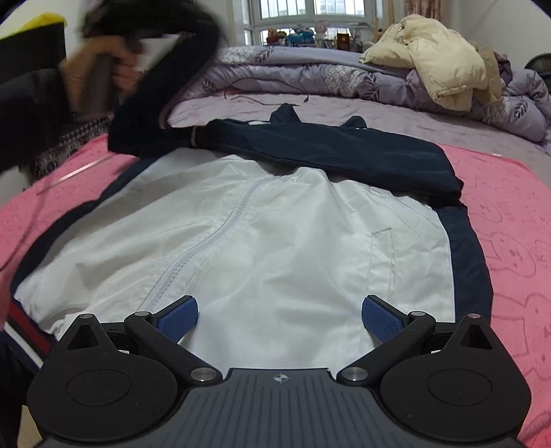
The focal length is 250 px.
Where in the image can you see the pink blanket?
(509, 220)

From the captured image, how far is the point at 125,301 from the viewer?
144 millimetres

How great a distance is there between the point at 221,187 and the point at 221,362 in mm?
192

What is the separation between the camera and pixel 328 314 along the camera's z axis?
5.22 inches

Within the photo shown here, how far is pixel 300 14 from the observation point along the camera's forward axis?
87.63 inches

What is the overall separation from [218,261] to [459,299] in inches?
6.47

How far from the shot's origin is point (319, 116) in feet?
2.040

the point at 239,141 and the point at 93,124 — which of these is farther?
the point at 93,124

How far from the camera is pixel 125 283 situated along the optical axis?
0.515 feet

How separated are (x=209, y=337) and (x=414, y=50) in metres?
1.032

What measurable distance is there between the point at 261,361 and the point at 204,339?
0.107 ft

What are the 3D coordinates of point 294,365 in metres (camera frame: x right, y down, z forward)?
(0.007, 0.061, 0.112)

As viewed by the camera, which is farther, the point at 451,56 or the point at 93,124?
the point at 93,124

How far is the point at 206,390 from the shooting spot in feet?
0.164

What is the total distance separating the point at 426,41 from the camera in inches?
24.96

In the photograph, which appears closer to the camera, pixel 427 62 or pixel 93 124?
pixel 427 62

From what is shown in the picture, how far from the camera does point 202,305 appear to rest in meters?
0.138

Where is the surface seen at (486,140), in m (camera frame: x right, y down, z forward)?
(0.611, -0.288, 0.543)
